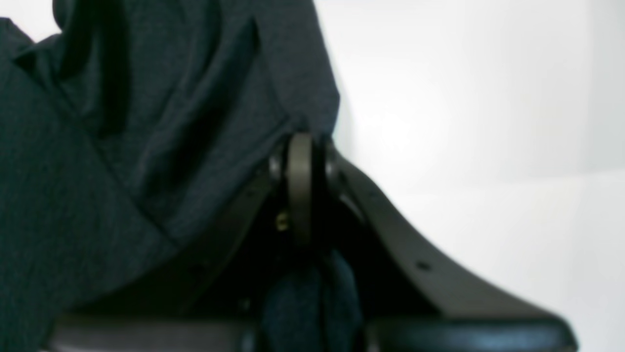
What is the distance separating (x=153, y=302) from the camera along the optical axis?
47mm

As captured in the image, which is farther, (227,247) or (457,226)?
(457,226)

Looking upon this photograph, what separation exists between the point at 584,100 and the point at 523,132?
0.04 metres

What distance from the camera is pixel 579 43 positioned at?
0.419 ft

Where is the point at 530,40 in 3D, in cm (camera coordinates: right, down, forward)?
(10.3, -6.4, 12.6)

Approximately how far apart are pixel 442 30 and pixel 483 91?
0.112 ft

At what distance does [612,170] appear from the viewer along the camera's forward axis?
0.401ft

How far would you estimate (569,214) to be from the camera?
11.8 cm

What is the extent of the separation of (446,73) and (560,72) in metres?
0.06

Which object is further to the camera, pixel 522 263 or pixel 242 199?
pixel 522 263

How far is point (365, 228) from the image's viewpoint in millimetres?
74

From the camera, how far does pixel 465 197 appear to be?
0.12 meters

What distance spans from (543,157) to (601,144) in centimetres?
3.1

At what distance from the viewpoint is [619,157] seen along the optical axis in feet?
0.40

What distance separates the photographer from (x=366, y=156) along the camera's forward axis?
11.4 cm

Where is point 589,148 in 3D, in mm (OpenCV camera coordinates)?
(128, -13, 122)

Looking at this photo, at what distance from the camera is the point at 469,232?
0.373 ft

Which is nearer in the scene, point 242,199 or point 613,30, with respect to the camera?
point 242,199

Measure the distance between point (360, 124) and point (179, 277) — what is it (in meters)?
0.09

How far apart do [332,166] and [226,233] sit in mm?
44

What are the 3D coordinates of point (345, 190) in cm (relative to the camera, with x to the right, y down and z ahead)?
(1.1, 0.5, 8.9)
